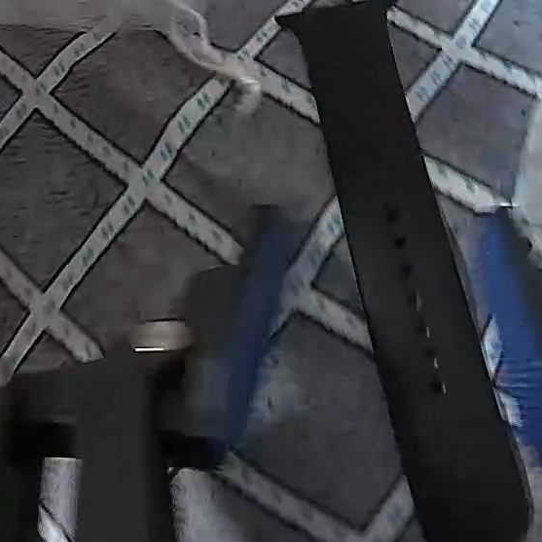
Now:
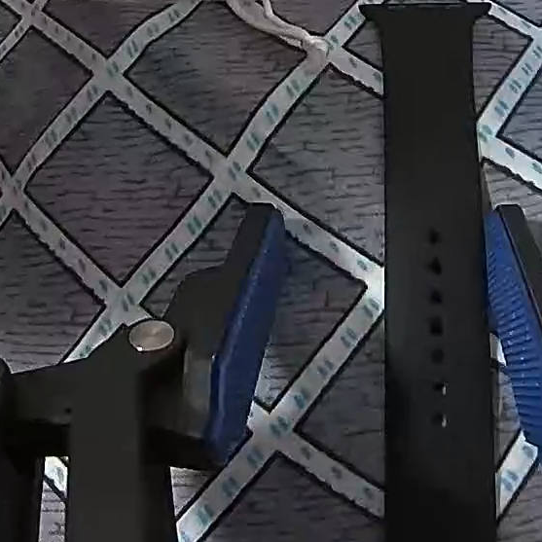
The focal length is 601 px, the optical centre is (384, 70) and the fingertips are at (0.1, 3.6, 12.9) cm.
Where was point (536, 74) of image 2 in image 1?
[444, 82]
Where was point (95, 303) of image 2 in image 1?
[21, 308]
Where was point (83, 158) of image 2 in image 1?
[12, 171]
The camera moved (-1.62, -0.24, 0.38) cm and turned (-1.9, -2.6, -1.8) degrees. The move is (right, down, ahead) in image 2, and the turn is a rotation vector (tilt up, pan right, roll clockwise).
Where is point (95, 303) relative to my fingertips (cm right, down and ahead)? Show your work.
Match in image 1: (21, 308)
Lens distortion: too large to triangulate
Depth ≈ 11.2 cm
Right of the camera ≈ -6.2 cm
Down from the camera ≈ 5.0 cm
Offset = (right, down, depth) - fingertips = (-6.2, 5.0, 11.2) - (0.1, 3.6, 12.9) = (-6.3, 1.4, -1.7) cm
Between the fingers? no
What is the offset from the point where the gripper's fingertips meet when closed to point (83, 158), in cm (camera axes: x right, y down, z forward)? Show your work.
Match in image 1: (12, 171)
Lens distortion: too large to triangulate
Depth ≈ 13.1 cm
Right of the camera ≈ -7.3 cm
Down from the camera ≈ 2.1 cm
Offset = (right, down, depth) - fingertips = (-7.3, 2.1, 13.1) - (0.1, 3.6, 12.9) = (-7.4, -1.5, 0.2) cm
Between the fingers? no
